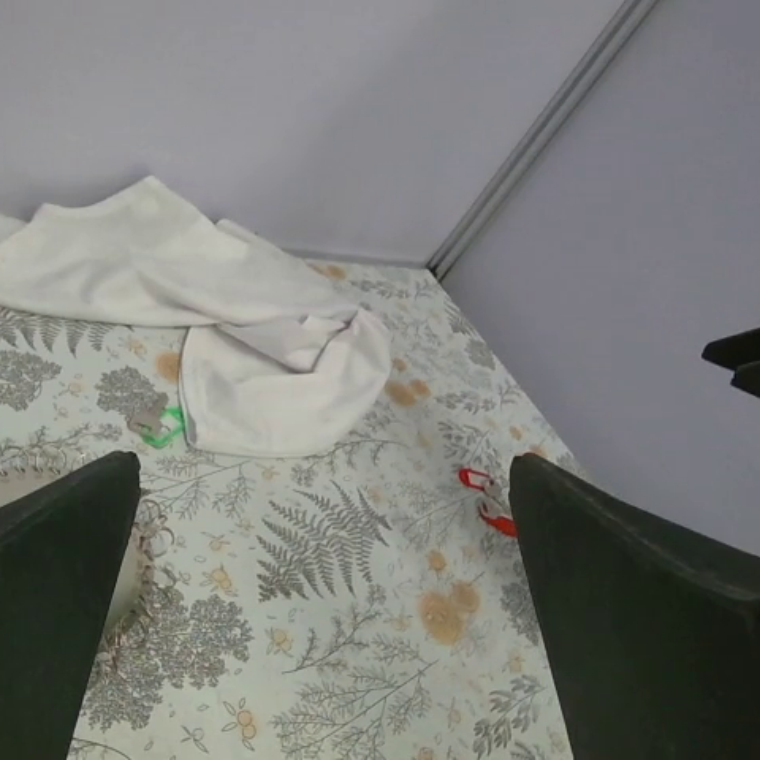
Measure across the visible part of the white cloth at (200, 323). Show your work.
True span ≈ 35.8 cm
Edges: (36, 214), (353, 424)
Span in the image = √((353 − 36)² + (424 − 214)²) = 380 px
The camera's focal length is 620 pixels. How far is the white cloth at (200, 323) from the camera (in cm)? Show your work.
Distance from the camera = focal length × true span ÷ span in the image = 620 × 35.8 ÷ 380 = 58.4 cm
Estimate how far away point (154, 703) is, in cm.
36.1
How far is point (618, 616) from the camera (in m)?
0.10
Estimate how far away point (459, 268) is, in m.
1.00
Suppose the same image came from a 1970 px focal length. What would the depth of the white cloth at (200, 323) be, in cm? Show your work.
Distance from the camera = focal length × true span ÷ span in the image = 1970 × 35.8 ÷ 380 = 185.6 cm
